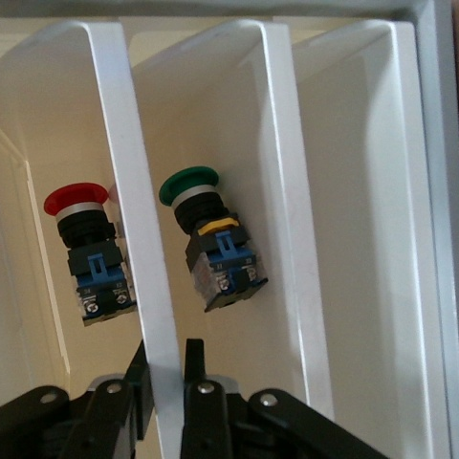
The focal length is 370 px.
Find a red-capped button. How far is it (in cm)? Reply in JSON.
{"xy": [75, 193], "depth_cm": 22.0}
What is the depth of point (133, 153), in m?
0.131
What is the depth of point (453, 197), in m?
0.170
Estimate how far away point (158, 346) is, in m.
0.135
